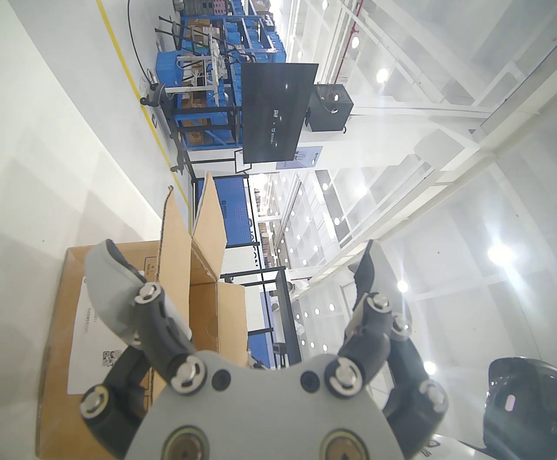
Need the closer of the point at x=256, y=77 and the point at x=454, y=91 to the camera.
the point at x=256, y=77
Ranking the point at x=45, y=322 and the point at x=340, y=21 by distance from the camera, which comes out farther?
the point at x=340, y=21
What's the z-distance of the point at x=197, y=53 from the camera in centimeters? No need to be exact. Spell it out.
two hundred eighty-nine centimetres
